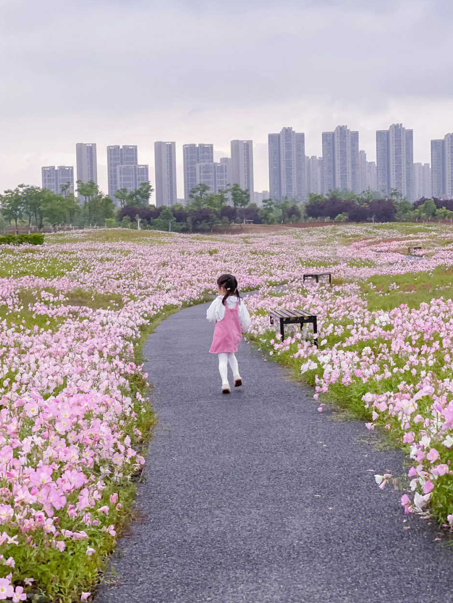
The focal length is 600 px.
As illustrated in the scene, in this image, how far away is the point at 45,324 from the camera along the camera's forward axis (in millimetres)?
13926

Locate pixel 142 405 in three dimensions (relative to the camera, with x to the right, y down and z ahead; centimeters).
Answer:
(-113, 140, 815)

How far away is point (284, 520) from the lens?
4.80 m

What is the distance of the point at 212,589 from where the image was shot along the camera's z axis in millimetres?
3866

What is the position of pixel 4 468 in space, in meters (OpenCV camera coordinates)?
(-1.65, 1.24, 4.49)

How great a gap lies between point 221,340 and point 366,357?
2.16 meters

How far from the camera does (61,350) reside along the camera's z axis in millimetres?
9089

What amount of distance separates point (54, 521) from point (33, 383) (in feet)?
12.0

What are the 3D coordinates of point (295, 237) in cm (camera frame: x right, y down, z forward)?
(796, -746, 6947)

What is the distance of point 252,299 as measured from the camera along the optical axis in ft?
63.5

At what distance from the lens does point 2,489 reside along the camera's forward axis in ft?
13.8

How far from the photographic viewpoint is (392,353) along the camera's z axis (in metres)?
9.62

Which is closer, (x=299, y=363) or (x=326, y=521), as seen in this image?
(x=326, y=521)

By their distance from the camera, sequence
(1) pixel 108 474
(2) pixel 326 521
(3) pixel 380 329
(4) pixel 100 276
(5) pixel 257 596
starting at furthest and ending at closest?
(4) pixel 100 276
(3) pixel 380 329
(1) pixel 108 474
(2) pixel 326 521
(5) pixel 257 596

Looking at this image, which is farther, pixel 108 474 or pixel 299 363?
pixel 299 363

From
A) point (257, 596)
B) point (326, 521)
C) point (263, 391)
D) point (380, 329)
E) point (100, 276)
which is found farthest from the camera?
point (100, 276)

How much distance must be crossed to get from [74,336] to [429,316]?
6936 mm

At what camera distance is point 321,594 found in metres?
3.78

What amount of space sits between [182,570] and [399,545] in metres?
1.57

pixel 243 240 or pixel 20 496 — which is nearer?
pixel 20 496

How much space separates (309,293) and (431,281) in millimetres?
5362

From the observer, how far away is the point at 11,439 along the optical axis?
17.2ft

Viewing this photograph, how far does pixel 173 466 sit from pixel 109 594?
7.33ft
